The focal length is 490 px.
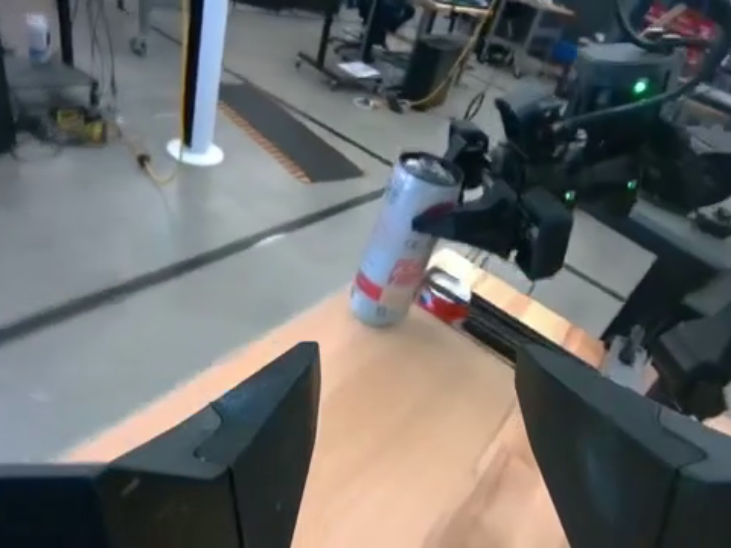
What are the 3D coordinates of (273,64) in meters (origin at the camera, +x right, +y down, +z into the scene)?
(-0.792, -1.805, 4.269)

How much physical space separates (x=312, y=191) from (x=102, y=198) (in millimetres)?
1026

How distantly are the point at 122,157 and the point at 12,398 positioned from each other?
4.855 feet

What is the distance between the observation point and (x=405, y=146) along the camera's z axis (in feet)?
11.787

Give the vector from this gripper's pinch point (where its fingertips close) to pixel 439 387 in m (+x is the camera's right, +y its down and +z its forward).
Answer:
(0.051, 0.077, 0.312)

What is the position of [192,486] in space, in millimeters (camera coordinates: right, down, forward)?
(-17, 21, 49)

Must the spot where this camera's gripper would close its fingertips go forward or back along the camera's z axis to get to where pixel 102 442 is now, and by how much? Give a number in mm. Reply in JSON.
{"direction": "forward", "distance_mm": 197}

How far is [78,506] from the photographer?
0.035 metres

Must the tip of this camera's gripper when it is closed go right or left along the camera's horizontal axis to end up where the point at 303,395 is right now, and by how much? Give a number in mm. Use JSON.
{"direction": "left", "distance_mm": 23}

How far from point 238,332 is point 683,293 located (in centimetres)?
135.9

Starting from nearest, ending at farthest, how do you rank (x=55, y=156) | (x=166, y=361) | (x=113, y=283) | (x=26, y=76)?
(x=166, y=361) → (x=113, y=283) → (x=55, y=156) → (x=26, y=76)

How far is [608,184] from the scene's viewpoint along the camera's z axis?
1.333ft

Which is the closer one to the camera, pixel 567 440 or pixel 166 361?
pixel 567 440

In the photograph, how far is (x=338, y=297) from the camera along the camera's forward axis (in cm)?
48.3

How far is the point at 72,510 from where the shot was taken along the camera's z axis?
0.036 meters

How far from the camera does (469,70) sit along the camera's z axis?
17.051 feet

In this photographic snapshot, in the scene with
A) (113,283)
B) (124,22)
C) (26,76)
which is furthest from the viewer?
(124,22)

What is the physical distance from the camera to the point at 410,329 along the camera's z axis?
0.473 meters

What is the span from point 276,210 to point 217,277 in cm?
61.6

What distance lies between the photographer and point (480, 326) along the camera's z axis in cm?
73.2

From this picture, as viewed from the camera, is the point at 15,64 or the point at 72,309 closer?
the point at 72,309

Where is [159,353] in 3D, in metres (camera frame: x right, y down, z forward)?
(-0.663, 0.258, 1.591)

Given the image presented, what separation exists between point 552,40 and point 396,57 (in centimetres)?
167.1

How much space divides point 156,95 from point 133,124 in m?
0.472

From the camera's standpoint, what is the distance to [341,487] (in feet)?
1.066

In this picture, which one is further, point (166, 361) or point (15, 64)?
point (15, 64)

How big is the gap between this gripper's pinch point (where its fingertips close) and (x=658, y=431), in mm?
52
